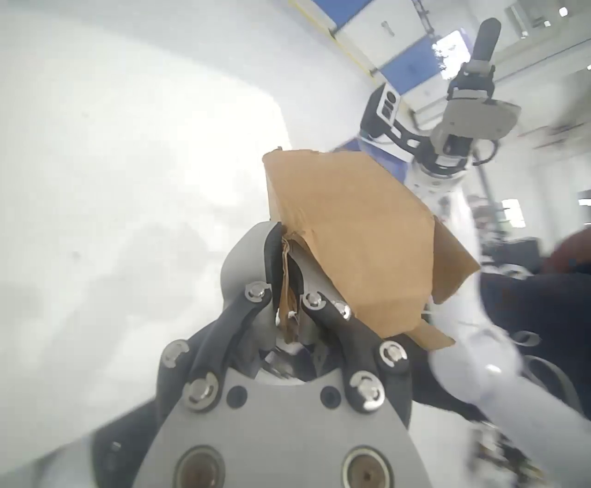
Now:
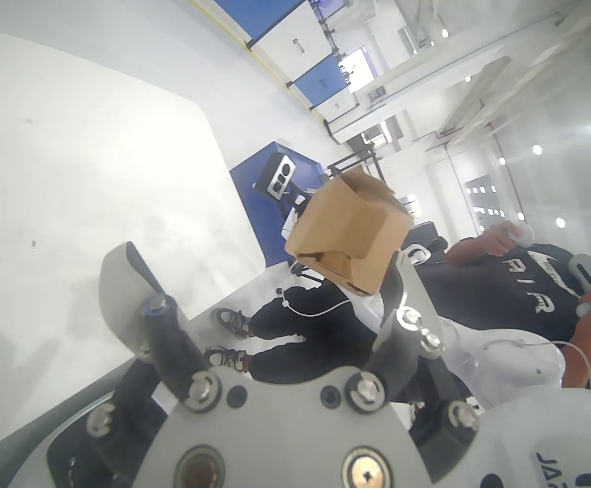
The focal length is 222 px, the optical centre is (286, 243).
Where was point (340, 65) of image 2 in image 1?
[434, 48]
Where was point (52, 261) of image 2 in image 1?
[96, 275]
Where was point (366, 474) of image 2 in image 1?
on the gripper
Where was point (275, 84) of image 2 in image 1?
[358, 72]
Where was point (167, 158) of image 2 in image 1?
[233, 157]
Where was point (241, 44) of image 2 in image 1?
[325, 31]
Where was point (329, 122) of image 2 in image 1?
[416, 112]
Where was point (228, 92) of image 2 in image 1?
[307, 82]
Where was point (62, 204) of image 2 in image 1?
[115, 210]
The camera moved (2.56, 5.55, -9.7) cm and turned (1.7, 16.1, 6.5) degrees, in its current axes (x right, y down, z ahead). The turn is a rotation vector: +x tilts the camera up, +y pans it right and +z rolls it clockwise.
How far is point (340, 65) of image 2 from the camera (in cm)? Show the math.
In image 1: (434, 48)
Lens distortion: too large to triangulate
Estimated depth ≈ 434.9 cm
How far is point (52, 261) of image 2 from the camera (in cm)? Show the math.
In image 1: (96, 275)
Lens distortion: too large to triangulate
Estimated depth ≈ 29.5 cm
